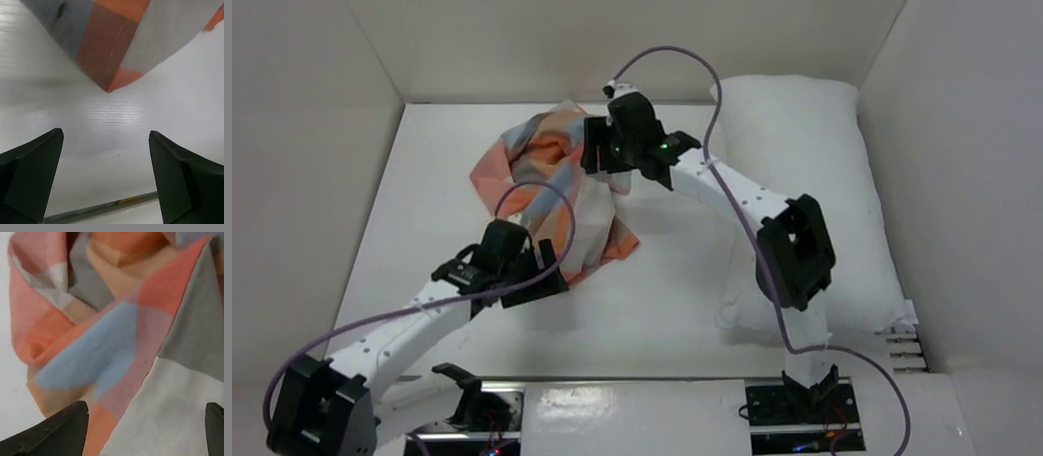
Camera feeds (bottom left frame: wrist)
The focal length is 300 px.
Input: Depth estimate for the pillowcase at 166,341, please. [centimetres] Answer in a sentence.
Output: The pillowcase at 166,341 lies at roughly 21.3cm from the camera.
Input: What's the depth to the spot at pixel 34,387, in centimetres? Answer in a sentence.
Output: Measured from the camera, the spot at pixel 34,387 is 32.4cm away.
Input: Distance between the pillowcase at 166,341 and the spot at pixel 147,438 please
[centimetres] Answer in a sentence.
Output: The segment joining the pillowcase at 166,341 and the spot at pixel 147,438 has a length of 8.3cm.
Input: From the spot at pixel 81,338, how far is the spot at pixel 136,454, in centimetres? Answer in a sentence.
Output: The distance of the spot at pixel 81,338 from the spot at pixel 136,454 is about 10.9cm.
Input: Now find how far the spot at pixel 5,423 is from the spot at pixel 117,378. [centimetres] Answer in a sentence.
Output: Going straight from the spot at pixel 117,378 to the spot at pixel 5,423 covers 22.0cm.
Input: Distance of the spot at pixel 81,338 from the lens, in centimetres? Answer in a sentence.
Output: Judging by eye, the spot at pixel 81,338 is 27.2cm from the camera.
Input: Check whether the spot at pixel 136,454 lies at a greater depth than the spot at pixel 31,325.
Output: no
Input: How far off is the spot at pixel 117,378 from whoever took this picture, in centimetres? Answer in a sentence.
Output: The camera sees the spot at pixel 117,378 at a depth of 26.2cm.
